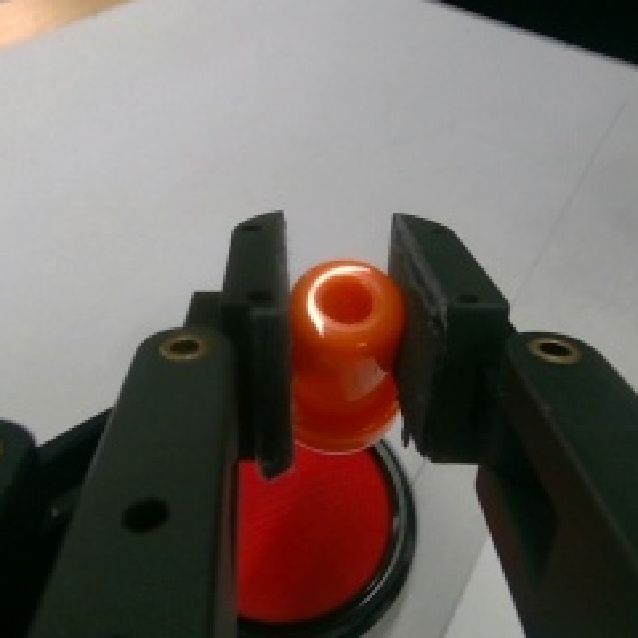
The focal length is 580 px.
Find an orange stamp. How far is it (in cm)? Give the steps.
Location: (344, 349)
Edges: (346, 261), (346, 453)
Span in pixels = 453 - 261 = 192 px
Physical span ≈ 3.3 cm
Depth = focal length · physical span / span in pixels = 580 · 3.3 / 192 = 10.0 cm
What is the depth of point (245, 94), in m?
0.308
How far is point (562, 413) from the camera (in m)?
0.061
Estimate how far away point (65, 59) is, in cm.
31.8
